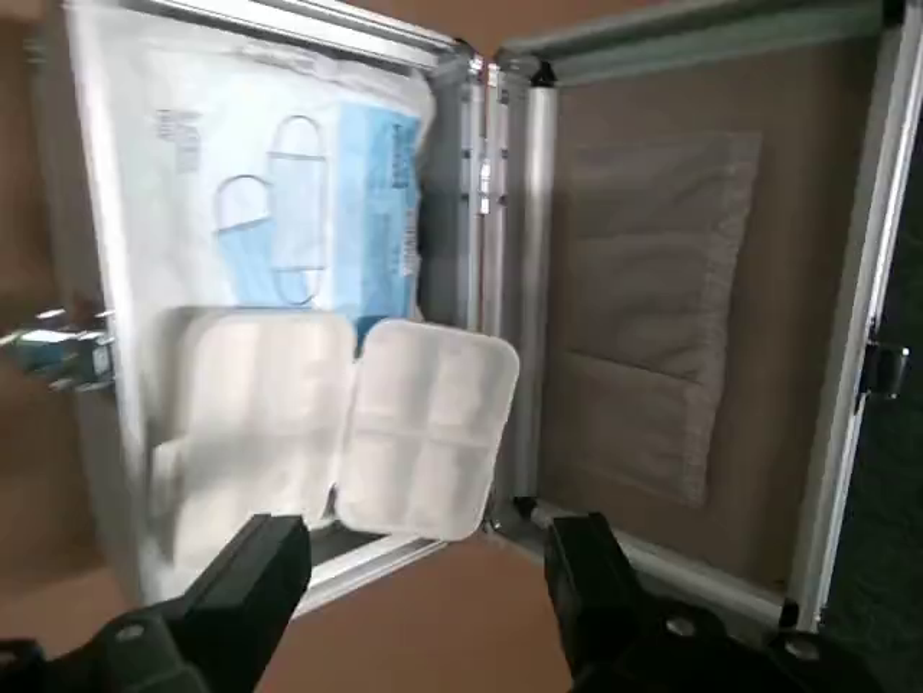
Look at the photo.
Query: What distance separates the blue-printed mask packet located at (310, 188) from the camera? (Unit: inches) Just the number.
Result: 9.2
Query: wondering how long the triangular bandage located at (642, 311) is
(Unit: inches) Just the number.
Result: 6.5
Query: Depth reading at the triangular bandage located at (642, 311)? (Unit: inches) Just the number.
Result: 10.0
